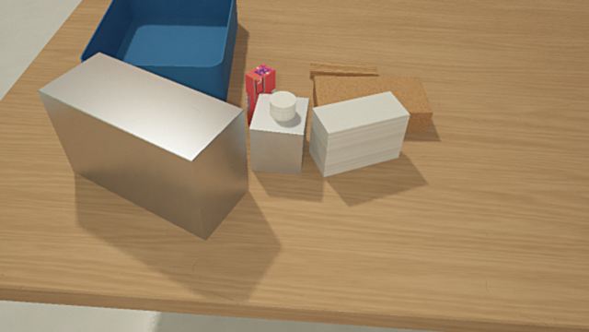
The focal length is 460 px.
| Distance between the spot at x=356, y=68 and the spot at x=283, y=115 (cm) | 22 |
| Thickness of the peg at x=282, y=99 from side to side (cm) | 3 |
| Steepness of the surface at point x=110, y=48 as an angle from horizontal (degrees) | 90 |
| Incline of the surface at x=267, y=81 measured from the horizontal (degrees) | 89 |
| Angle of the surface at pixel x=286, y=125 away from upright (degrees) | 89 |
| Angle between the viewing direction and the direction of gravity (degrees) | 44 |
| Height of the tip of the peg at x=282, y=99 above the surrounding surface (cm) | 2 |
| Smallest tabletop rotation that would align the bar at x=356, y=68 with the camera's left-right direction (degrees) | 2 |
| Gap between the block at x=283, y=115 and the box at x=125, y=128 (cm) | 3 |
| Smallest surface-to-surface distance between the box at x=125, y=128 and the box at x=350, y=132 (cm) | 9 |
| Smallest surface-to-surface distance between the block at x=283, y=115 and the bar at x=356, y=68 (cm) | 13 |
